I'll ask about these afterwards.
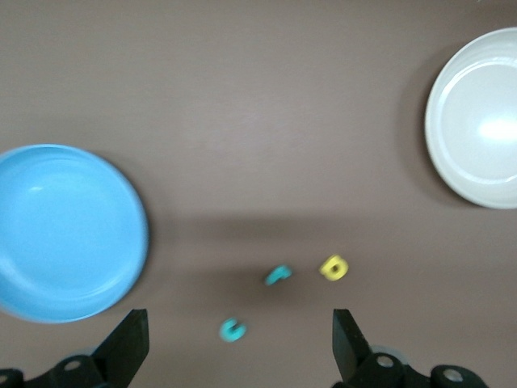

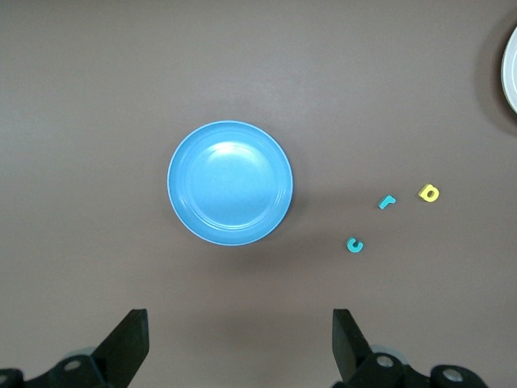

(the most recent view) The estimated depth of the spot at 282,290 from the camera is 540 millimeters.
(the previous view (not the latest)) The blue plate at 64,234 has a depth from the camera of 358 millimeters.
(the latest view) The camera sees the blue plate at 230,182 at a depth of 506 millimeters.
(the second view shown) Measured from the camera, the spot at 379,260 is 521 millimeters away.
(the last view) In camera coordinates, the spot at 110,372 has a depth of 115 millimeters.
